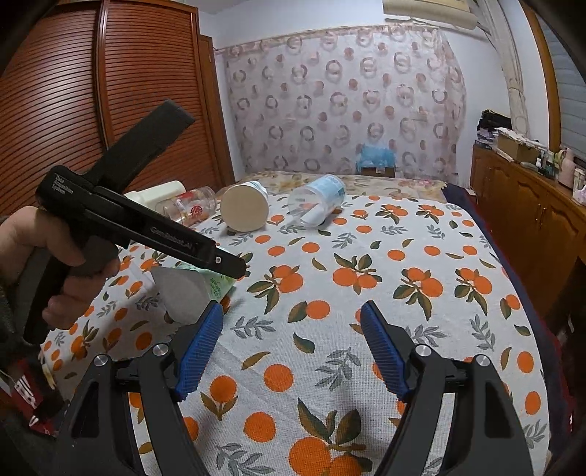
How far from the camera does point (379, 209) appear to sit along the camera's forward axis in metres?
0.337

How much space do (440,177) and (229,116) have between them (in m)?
2.229

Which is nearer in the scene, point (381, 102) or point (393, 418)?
point (393, 418)

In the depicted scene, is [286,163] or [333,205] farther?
[286,163]

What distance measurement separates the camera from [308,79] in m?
1.679

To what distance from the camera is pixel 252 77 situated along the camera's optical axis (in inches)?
70.32

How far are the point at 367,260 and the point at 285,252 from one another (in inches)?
3.77

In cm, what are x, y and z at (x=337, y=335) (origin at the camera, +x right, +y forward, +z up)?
(3.5, 16.3, -6.9)

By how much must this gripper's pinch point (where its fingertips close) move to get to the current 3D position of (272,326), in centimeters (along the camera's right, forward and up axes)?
(-1.7, 5.0, -3.0)

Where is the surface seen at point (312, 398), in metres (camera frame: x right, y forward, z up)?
(0.013, 0.122, -0.099)

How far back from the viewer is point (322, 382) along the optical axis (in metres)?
0.131

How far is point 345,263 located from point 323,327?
0.088 m

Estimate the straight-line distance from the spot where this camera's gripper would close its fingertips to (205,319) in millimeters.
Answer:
53

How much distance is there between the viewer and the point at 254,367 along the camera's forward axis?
0.147 metres

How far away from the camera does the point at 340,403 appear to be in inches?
4.57

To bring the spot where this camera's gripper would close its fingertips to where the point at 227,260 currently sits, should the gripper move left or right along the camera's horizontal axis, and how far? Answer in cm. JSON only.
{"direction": "left", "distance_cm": 5.3}

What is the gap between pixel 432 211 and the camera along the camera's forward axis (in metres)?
0.316

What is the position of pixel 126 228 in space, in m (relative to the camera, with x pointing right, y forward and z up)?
(-0.089, 0.098, 0.010)

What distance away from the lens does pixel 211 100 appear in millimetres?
1281

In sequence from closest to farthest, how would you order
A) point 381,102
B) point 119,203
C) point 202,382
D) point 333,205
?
point 119,203 < point 202,382 < point 333,205 < point 381,102

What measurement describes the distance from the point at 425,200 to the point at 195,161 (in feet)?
4.148

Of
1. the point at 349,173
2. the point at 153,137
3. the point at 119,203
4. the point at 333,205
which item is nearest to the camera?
the point at 119,203

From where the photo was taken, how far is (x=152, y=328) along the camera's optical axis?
0.604 ft

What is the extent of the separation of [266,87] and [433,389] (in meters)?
2.418

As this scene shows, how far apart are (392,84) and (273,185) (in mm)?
1460

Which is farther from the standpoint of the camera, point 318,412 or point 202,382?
point 202,382

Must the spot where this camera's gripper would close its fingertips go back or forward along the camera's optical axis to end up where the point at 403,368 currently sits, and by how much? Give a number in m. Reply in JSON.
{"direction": "back", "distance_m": 0.064}
